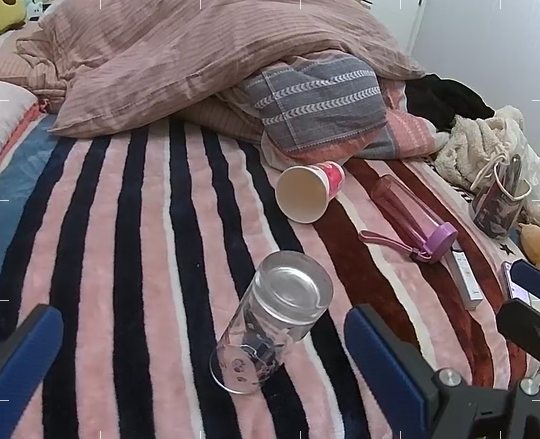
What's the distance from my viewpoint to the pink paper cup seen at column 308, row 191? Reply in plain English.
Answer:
About 0.472 m from the camera.
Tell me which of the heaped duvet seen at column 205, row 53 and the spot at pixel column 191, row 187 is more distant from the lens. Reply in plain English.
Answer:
The heaped duvet seen at column 205, row 53 is more distant.
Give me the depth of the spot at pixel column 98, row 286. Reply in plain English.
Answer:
Looks like 0.314 m.
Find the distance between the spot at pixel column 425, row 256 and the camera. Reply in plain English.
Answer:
Around 0.490 m.
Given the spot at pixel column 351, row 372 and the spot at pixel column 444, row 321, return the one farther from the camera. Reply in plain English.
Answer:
That's the spot at pixel column 444, row 321.
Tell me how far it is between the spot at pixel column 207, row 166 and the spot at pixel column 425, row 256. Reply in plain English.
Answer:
Around 0.384 m, point to point.
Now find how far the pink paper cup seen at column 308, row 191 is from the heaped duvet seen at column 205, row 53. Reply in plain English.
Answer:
Close to 0.332 m.
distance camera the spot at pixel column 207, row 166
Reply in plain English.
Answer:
I'd estimate 0.543 m.
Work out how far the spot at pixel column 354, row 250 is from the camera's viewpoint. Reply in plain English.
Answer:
Estimated at 0.473 m.
